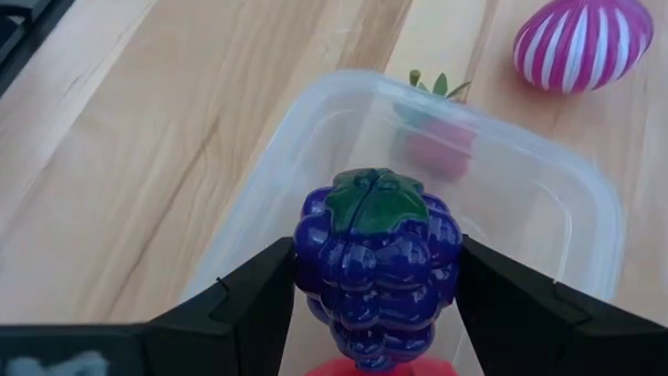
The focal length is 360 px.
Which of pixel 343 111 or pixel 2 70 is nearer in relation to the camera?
pixel 343 111

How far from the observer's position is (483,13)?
0.215 m

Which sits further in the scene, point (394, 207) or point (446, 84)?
point (446, 84)

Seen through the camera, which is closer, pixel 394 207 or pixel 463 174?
pixel 394 207

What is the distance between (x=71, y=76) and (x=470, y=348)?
25.0 centimetres

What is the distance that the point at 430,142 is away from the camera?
0.161m

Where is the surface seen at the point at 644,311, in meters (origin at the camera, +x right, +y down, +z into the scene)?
(0.144, 0.057, 0.161)

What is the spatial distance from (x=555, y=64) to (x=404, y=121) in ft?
0.255

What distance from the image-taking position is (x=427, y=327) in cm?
9.3

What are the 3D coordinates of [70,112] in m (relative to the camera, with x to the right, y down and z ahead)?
(-0.142, -0.041, 0.193)

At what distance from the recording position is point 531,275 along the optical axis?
7.5 centimetres

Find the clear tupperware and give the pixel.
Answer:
(569,188)

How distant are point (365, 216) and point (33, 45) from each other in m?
0.230

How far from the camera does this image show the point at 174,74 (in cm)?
20.0

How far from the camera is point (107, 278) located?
166mm

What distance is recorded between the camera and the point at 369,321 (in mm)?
89

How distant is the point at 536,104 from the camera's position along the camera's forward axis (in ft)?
0.640

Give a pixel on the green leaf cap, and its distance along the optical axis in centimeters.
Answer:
(377,197), 9.4 centimeters

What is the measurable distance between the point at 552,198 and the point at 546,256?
1.17 inches
